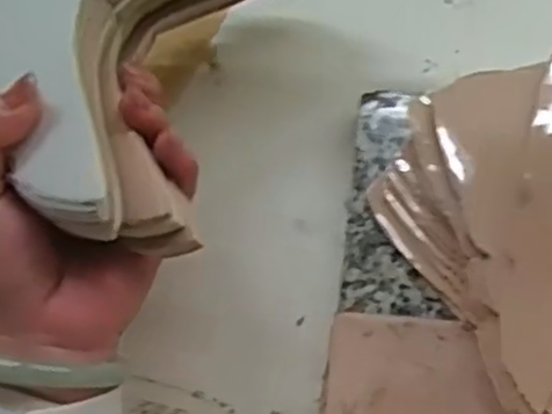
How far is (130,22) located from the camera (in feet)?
1.239

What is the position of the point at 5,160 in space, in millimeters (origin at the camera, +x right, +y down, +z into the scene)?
(-100, -16, 323)

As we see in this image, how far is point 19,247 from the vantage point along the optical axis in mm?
329

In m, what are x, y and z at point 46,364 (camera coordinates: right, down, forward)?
(-0.091, 0.066, 0.334)

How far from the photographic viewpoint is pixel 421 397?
0.350 metres

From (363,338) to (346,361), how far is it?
1.4 centimetres

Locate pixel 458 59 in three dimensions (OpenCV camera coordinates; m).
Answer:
(0.108, -0.085, 0.447)

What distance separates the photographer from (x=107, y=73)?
1.189ft

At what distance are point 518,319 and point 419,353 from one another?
0.054m

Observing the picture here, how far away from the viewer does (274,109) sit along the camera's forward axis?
17.72 inches

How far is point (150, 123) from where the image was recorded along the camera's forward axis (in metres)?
0.343

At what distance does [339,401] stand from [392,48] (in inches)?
8.36

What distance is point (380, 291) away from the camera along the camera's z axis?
379 millimetres

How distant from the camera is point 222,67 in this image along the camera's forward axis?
1.524 feet

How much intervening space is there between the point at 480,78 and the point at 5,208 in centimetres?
22.4

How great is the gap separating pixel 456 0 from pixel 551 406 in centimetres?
25.7

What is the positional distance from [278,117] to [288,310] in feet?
0.366

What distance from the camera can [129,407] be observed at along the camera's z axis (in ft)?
1.297
